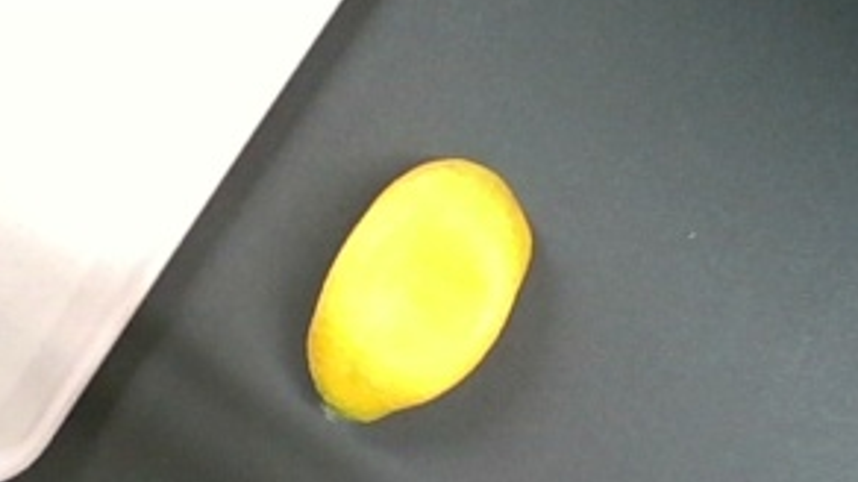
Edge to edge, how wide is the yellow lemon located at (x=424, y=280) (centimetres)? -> ~5.3 cm
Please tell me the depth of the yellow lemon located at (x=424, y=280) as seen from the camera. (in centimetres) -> ~33.4 cm
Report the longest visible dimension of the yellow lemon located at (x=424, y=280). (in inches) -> ~3.3 in
